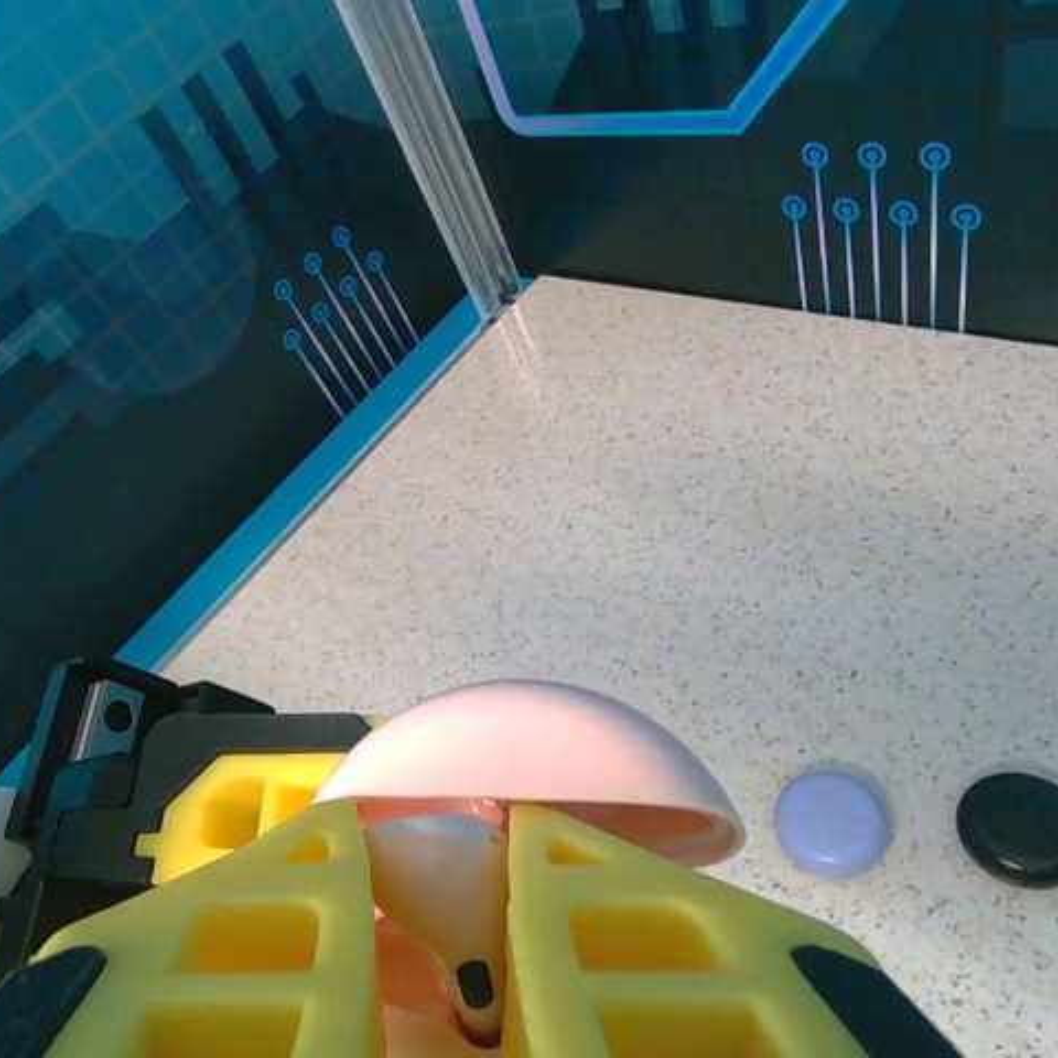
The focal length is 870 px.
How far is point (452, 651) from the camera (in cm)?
57.3
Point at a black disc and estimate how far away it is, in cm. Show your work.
Pixel: (1026, 827)
Edge pixels: (1003, 881), (1046, 781)
Apparent span = √((1046 - 1003)² + (881 - 781)²) = 109 px
Physical span ≈ 4.7 cm
Distance from the camera = focal length × physical span / apparent span = 870 × 4.7 / 109 = 37.5 cm
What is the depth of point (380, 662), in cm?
59.3
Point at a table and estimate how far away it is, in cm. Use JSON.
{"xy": [781, 508], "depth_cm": 54.1}
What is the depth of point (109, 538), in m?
0.699
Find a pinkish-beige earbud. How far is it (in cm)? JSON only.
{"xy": [457, 898], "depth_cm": 8.4}
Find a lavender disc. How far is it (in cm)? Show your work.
Pixel: (832, 818)
Edge pixels: (833, 768), (833, 878)
Apparent span = 878 - 768 = 110 px
Physical span ≈ 5.0 cm
Distance from the camera = focal length × physical span / apparent span = 870 × 5.0 / 110 = 39.5 cm
